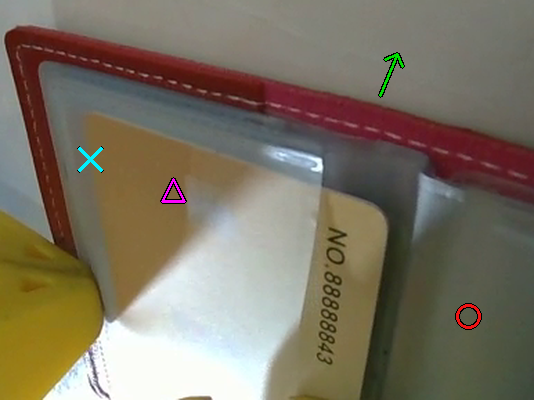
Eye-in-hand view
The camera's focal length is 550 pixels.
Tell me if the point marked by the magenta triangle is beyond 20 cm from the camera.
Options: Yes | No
No
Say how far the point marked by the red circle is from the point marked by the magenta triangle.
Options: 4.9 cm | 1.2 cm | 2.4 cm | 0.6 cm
4.9 cm
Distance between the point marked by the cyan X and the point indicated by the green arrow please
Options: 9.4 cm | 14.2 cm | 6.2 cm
6.2 cm
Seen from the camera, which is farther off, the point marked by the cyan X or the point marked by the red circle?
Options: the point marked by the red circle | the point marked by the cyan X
the point marked by the cyan X
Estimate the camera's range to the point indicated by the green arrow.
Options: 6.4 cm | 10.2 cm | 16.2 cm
6.4 cm
